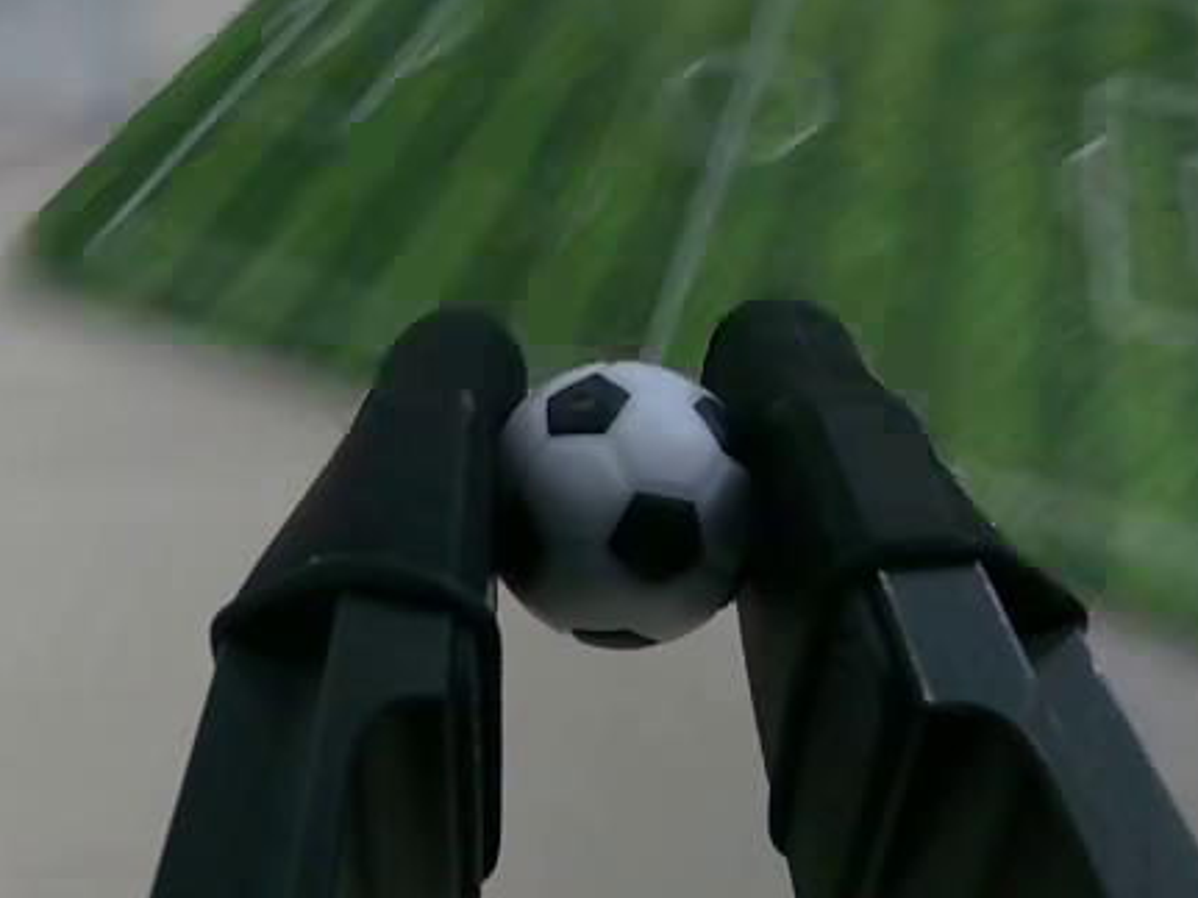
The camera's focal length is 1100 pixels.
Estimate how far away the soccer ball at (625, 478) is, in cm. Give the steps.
Real span ≈ 2.1 cm
Opposite edges: (625, 362), (625, 646)
Span in the image = 646 - 362 = 284 px
Depth = focal length * real span / span in the image = 1100 * 2.1 / 284 = 8.1 cm
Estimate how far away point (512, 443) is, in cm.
8.2
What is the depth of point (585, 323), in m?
0.194
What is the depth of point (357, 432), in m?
0.077
